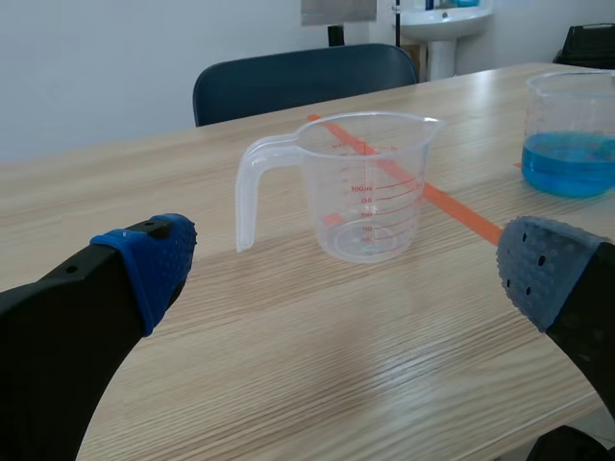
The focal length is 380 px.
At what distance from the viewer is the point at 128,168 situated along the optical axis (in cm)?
48.9

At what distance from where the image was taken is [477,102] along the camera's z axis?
592 mm

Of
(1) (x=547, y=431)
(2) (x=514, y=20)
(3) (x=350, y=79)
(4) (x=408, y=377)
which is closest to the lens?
(1) (x=547, y=431)

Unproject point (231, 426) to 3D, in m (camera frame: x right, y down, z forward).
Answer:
(-0.037, 0.088, 0.174)

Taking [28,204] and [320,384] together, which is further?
[28,204]

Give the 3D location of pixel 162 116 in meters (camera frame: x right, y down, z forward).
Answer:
(-0.472, -0.386, 1.201)

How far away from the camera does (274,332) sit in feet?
0.726

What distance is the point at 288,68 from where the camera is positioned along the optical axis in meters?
0.702

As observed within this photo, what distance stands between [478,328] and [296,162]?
0.490ft

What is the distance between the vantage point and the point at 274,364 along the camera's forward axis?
20.2 cm

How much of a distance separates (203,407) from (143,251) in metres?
0.125

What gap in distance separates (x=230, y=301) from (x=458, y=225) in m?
0.185

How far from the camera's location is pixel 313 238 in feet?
0.997

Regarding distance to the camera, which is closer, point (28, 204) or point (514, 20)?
point (28, 204)

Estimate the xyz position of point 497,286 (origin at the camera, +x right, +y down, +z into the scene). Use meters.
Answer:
(0.116, 0.031, 0.235)

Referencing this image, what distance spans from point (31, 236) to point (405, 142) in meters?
0.350

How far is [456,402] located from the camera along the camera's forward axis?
0.566 ft

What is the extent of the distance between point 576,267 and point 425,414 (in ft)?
0.380

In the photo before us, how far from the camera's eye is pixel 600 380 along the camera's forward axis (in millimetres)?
80

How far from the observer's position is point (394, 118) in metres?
0.273

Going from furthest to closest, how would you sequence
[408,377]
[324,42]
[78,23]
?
[324,42] → [78,23] → [408,377]

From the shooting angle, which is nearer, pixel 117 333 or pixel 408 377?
pixel 117 333
